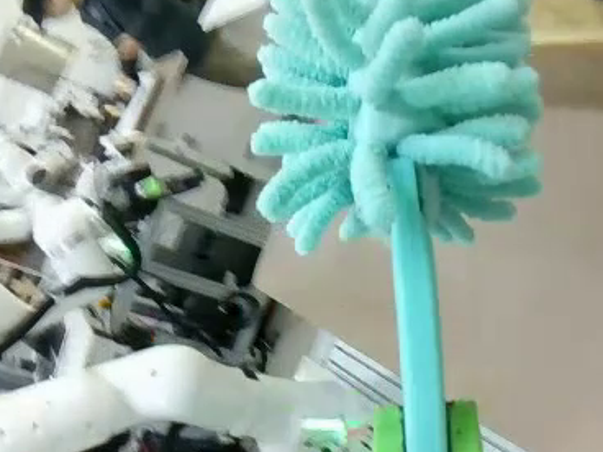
Q: depth from camera for point <187, 280>
Answer in millimeters. No need to be exact.
A: 2234
Q: depth from camera for point <457, 97>
Answer in millimeters. No need to be exact.
A: 129
Q: depth from camera for point <156, 438>
Answer in millimeters. No need to be exact.
A: 2064
Q: depth from camera for point <217, 2>
Answer in millimeters. No need to be exact.
A: 2127
Q: depth from camera for point <394, 166>
Answer in millimeters. No need to be exact.
A: 135
